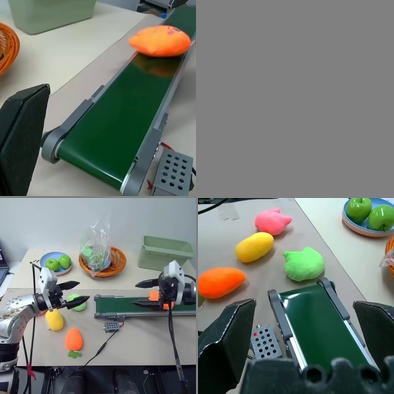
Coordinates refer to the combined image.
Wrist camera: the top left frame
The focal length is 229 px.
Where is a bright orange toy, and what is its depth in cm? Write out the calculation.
Location: (158, 41)
Edge pixels: (128, 41), (191, 41)
Apparent size = 191 - 128 = 63 px
True size ≈ 10.5 cm
Distance = focal length · true size / apparent size = 229 · 10.5 / 63 = 38.2 cm
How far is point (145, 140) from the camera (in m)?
0.253
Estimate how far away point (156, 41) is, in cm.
38.0
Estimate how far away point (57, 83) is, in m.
0.430
